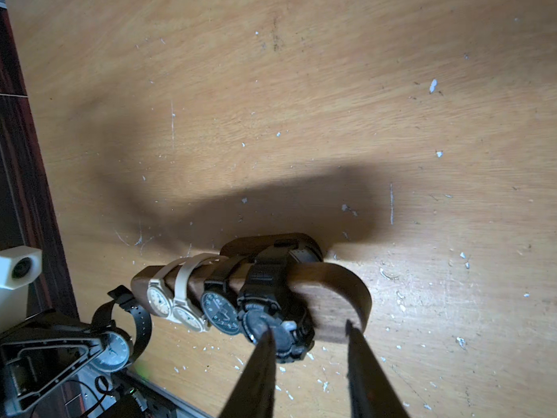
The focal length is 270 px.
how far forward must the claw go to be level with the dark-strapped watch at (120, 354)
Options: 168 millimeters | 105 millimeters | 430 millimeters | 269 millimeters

105 millimeters

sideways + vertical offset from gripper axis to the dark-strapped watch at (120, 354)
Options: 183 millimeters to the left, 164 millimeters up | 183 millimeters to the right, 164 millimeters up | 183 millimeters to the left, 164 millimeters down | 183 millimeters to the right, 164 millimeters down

183 millimeters to the left, 164 millimeters down

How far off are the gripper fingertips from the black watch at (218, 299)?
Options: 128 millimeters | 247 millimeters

128 millimeters

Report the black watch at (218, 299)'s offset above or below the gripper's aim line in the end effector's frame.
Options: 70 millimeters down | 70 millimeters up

70 millimeters down

